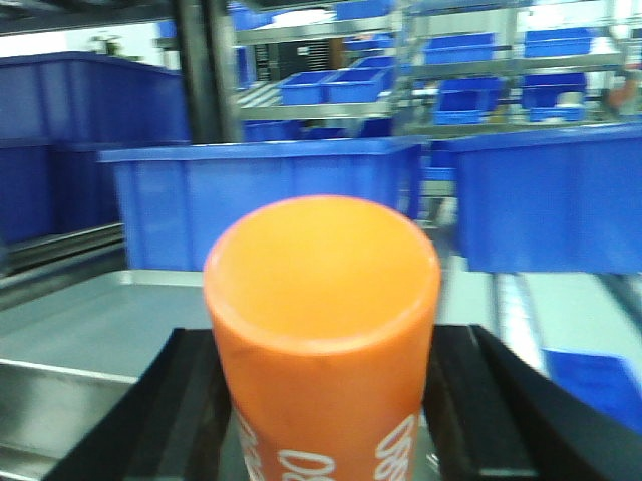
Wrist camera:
Is pixel (67, 210) nearer to the point the photo was taken from than pixel (7, 436)?
Answer:
Nope
Depth to pixel (230, 53), please. Measure in m.
Answer:
0.911
which one closer to camera, pixel (196, 101) or pixel (510, 239)?
Answer:
pixel (510, 239)
Along the viewing direction, how far away is pixel (405, 347) (m)?
Answer:
0.082
Is the gap between the camera and pixel (65, 151) smaller than 0.4 meters?
Answer:
Nope
Measure the straight-line distance from pixel (65, 151) to pixel (230, 53). Measure in m.
Answer:
0.331
How far apart, point to point, are pixel (405, 347) and pixel (510, 239) (m)?
Answer:
0.588
